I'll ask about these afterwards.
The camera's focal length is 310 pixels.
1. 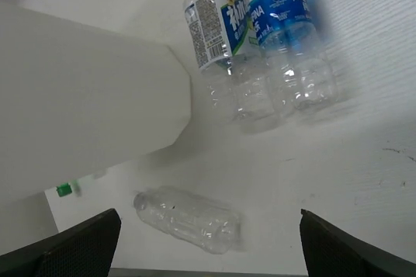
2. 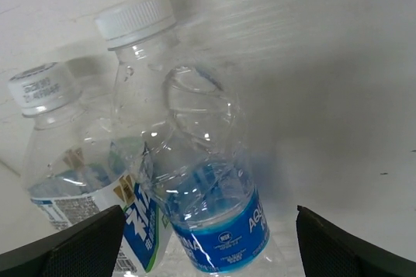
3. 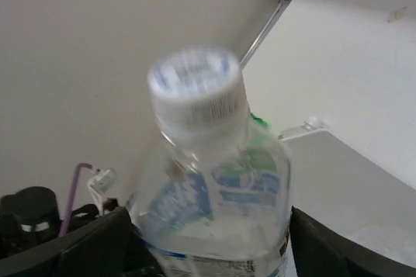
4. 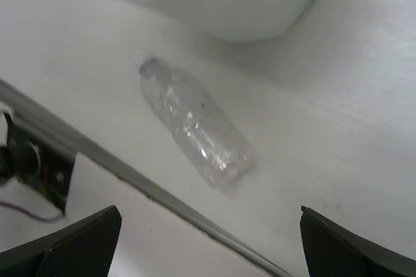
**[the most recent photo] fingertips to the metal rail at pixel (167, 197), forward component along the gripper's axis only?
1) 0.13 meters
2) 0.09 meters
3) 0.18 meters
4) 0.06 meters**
3)

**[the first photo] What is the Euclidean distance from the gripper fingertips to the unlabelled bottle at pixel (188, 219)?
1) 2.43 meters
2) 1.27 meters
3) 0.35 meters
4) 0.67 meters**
3)

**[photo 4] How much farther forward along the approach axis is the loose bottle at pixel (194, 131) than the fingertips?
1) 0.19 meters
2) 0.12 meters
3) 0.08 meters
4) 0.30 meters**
1)

